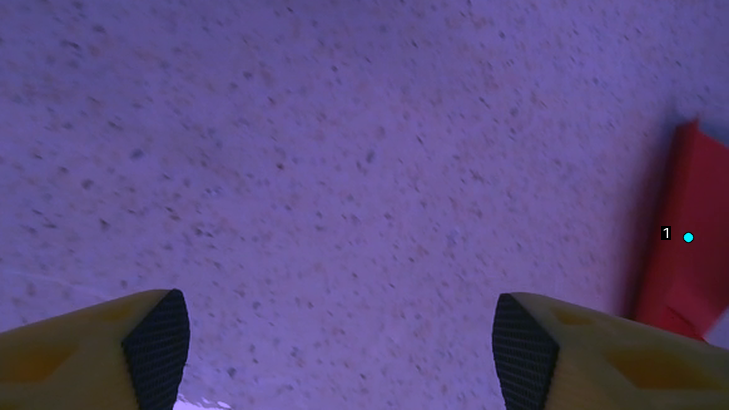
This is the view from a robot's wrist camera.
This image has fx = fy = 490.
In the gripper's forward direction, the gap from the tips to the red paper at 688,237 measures eighteen centimetres.
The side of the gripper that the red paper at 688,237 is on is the right.
